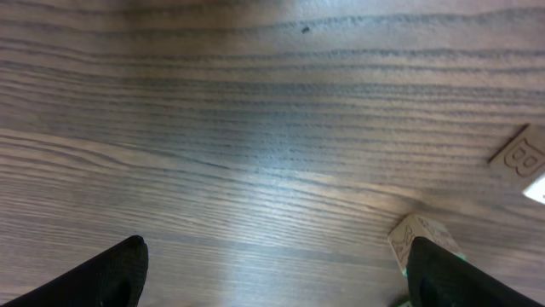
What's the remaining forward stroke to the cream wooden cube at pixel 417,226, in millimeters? Projected onto the approach axis, the distance from the fingertips to the cream wooden cube at pixel 417,226 comes to 74 millimeters.
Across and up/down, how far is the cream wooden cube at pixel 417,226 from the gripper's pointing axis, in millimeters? To line the gripper up with the cream wooden cube at pixel 417,226 in its own frame, it should move 97 millimeters right and 52 millimeters down.
